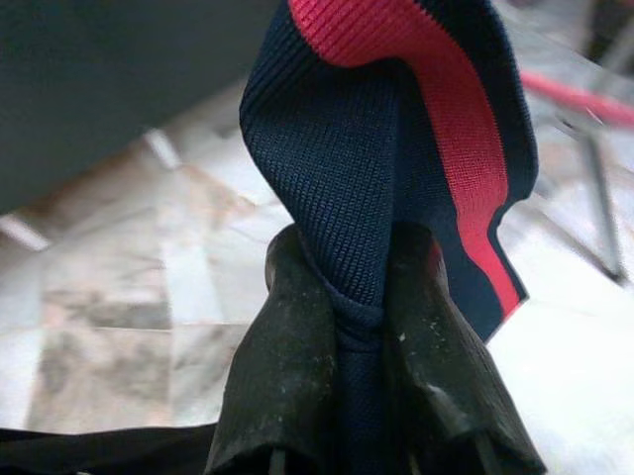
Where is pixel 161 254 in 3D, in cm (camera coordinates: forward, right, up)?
(89.0, -34.9, -2.8)

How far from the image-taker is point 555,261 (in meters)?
0.754

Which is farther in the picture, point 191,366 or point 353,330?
point 191,366

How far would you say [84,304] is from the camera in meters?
0.852

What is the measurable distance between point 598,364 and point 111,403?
86.9cm

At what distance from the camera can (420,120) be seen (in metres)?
0.080

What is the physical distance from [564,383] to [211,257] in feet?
2.316

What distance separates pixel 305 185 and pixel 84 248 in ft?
3.320

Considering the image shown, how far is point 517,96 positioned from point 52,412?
928 millimetres

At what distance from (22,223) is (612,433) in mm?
1170

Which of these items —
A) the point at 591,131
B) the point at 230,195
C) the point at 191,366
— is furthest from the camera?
the point at 230,195

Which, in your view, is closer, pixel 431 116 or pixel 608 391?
pixel 431 116

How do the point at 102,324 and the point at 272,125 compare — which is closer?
the point at 272,125

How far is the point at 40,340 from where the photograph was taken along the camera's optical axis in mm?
822

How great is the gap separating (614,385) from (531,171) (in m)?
0.740

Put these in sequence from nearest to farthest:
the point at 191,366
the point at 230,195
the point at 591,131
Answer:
1. the point at 591,131
2. the point at 191,366
3. the point at 230,195

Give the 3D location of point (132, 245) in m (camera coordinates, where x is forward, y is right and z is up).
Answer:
(0.909, -0.426, -0.008)

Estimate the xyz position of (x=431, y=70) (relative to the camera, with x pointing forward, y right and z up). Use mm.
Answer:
(70, 20, 31)

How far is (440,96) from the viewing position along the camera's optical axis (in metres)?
0.076

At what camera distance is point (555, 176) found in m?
0.857

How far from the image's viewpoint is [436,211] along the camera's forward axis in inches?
3.99

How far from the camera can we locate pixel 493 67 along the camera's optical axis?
0.229 feet

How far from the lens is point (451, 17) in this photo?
0.060 m
